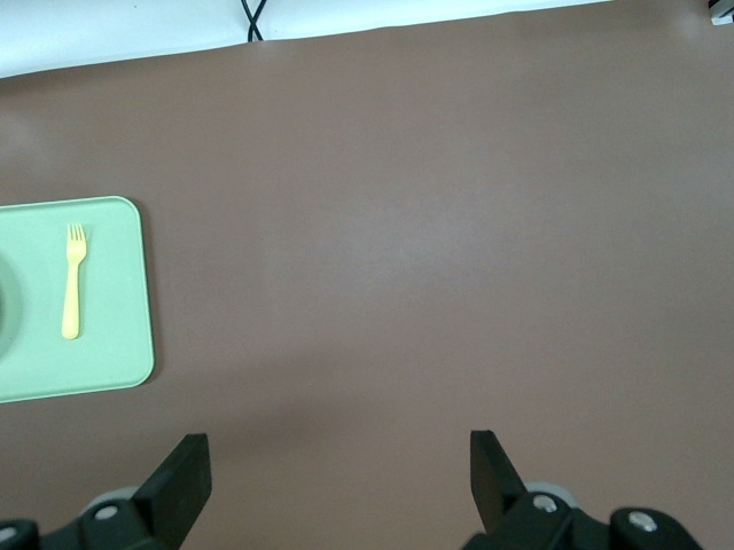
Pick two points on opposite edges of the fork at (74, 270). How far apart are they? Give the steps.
True size ~ 15.8 cm
Endpoints: (71, 338), (77, 224)
Size in the image = sqrt((77 - 71)**2 + (338 - 224)**2) = 114 px
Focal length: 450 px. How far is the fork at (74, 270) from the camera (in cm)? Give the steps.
Depth = focal length * true size / size in the image = 450 * 15.8 / 114 = 62.4 cm
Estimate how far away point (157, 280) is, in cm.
61.9
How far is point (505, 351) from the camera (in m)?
0.644
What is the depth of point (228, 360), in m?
0.620
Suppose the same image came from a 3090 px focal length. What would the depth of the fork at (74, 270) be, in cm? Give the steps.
Depth = focal length * true size / size in the image = 3090 * 15.8 / 114 = 428.3 cm
